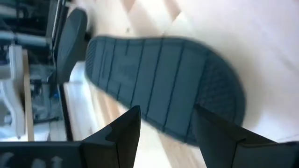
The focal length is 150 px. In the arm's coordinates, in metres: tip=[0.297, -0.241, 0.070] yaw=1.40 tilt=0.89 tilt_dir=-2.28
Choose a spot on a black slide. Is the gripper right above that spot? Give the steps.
Black slide: pixel (163, 84)
Where the gripper would land: (215, 105)
Offset right in the picture ≈ -0.038 m
Offset up in the picture ≈ 0.024 m
Picture right, in the arm's axes = (cos(yaw), sin(yaw)) = (cos(1.40), sin(1.40)) = (0.170, 0.985)
Picture up, in the arm's axes = (-sin(yaw), cos(yaw)) = (-0.985, 0.170)
Move = offset right × picture right + offset up × picture up = -0.038 × (0.170, 0.985) + 0.024 × (-0.985, 0.170) = (-0.030, -0.033) m
Target = tip + move = (0.297, -0.241) + (-0.030, -0.033) = (0.267, -0.274) m
Distance to move = √((-0.030)² + (-0.033)²) = 0.045 m
Lined up (within 0.02 m)? 0.045 ≥ 0.02, so no
